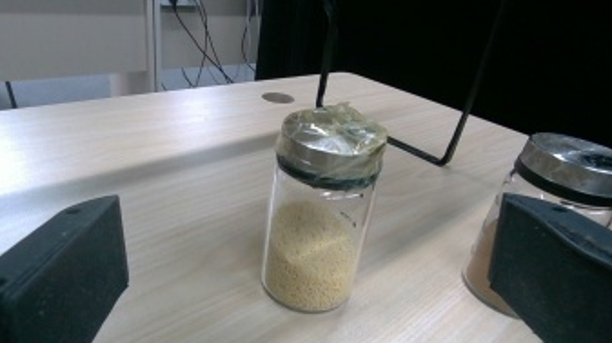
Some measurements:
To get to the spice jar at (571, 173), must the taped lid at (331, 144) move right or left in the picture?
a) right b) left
a) right

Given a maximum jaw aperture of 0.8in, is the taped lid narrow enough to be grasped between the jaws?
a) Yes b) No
b) No

